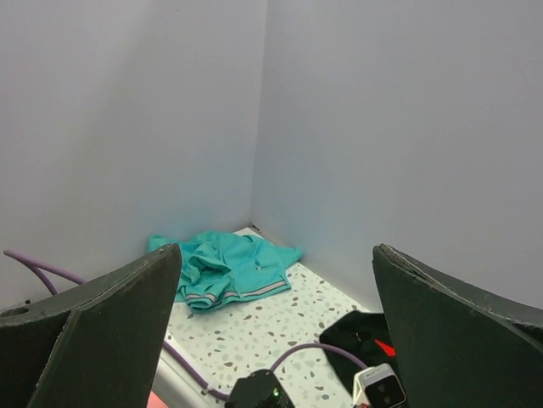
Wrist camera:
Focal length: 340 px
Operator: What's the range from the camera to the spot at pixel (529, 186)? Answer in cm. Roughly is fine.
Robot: Estimated at 62 centimeters.
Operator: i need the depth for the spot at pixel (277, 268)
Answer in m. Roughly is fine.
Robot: Approximately 1.04 meters.
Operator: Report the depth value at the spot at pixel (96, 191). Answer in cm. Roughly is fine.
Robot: Close to 86 centimeters.
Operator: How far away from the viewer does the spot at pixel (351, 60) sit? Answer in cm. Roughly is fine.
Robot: Somewhere near 82 centimeters.
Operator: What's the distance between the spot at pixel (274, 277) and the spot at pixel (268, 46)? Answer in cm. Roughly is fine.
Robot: 70 centimeters or so.
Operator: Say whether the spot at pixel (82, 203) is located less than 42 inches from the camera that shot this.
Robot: Yep.
